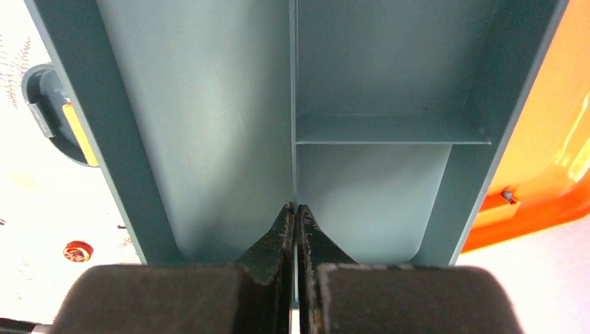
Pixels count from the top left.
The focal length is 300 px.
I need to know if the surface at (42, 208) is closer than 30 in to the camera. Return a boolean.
true
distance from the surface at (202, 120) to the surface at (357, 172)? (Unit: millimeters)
84 mm or so.
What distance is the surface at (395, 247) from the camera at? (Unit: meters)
0.188 m or so.
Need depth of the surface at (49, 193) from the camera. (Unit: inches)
The surface at (49, 193) sits about 11.0 in away.
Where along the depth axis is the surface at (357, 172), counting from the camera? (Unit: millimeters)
Around 161 mm.
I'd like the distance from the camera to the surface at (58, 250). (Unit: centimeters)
Looks like 32.1 cm.
